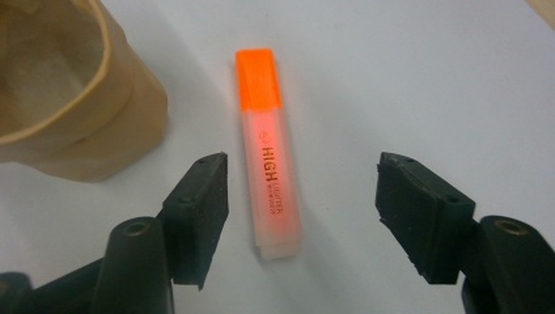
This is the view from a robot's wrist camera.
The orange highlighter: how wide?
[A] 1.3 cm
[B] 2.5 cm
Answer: B
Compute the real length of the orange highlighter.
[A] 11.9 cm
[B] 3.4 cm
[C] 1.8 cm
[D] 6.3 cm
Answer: A
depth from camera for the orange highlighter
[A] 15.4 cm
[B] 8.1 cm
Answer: A
